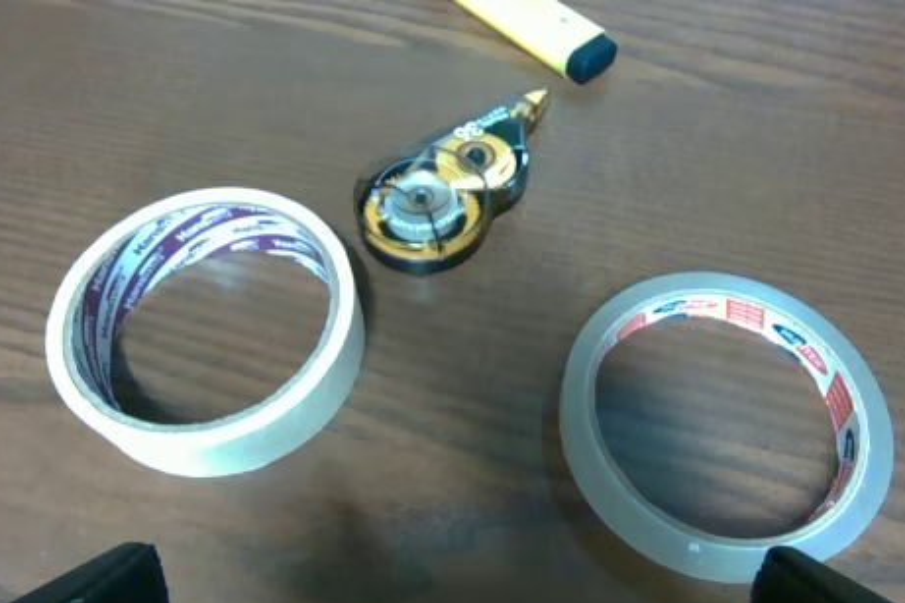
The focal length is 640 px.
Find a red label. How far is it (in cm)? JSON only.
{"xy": [837, 393], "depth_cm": 19.1}
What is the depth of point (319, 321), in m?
0.211
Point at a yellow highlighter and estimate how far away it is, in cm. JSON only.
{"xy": [554, 40], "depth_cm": 26.3}
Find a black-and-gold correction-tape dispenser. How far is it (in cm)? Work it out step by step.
Location: (432, 195)
Edges: (362, 240), (528, 160)
Span in the image = sqrt((528 - 362)^2 + (240 - 160)^2) = 184 px
Physical span ≈ 6.7 cm
Distance = focal length * physical span / span in the image = 640 * 6.7 / 184 = 23.3 cm
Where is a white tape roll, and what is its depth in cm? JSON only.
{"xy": [226, 219], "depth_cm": 21.3}
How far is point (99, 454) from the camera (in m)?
0.190
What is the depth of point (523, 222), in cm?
23.0
